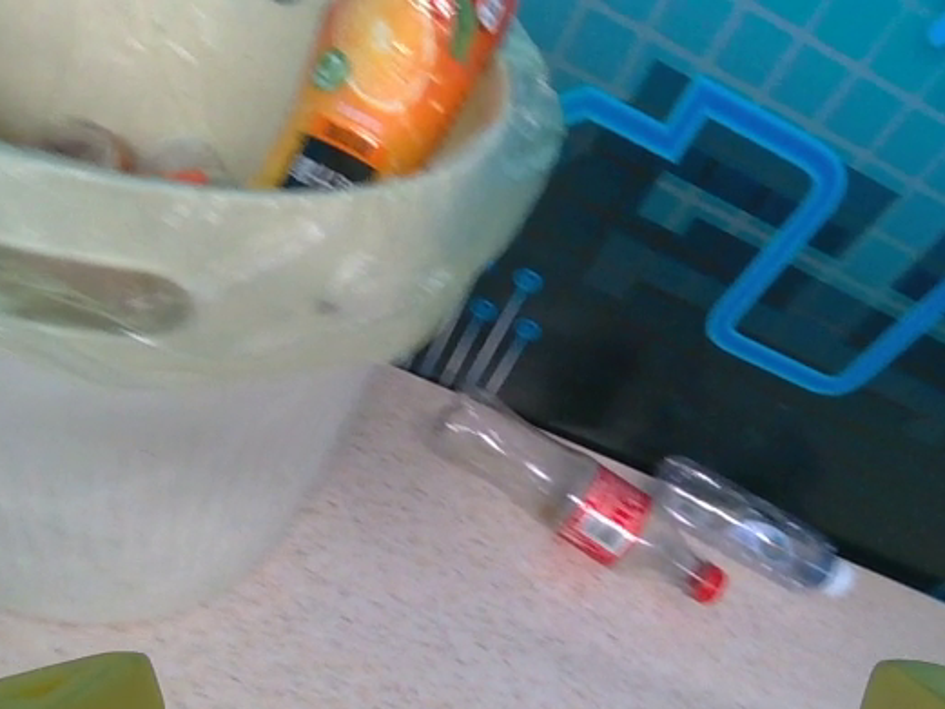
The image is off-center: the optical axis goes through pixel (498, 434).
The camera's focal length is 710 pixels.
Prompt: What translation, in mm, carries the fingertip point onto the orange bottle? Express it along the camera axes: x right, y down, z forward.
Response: -37, -160, 148

